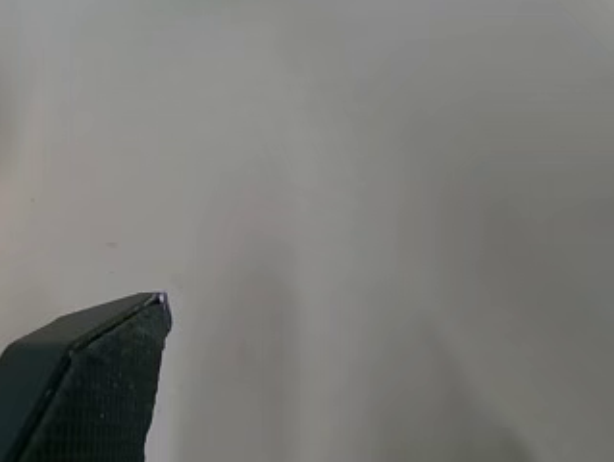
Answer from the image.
(1) the spot at pixel <453, 422> further from lens than the spot at pixel <156, 235>
Solution: no
(2) Camera-to-spot at pixel <414, 181> range? Reply in plain English.
Solution: Depth: 177 millimeters.
(3) i need the depth for the spot at pixel <233, 351>
Reply in plain English.
Solution: I'd estimate 147 millimeters.
(4) The spot at pixel <403, 353> and the spot at pixel <110, 457>: which one is nearer to the camera? Reply in plain English.
Solution: Looks like the spot at pixel <110, 457>.
(5) Report the depth value at the spot at pixel <49, 39>. Reply in plain English.
Solution: It's roughly 201 millimeters from the lens.
(6) How far do you reckon the spot at pixel <110, 457> is from the spot at pixel <414, 181>? Reply in plain English.
Solution: My estimate is 114 millimeters.
(7) Not the pixel distance, the real one: how far is the spot at pixel <403, 353> from the spot at pixel <233, 351>? Reply in plain English.
Solution: Roughly 33 millimeters.
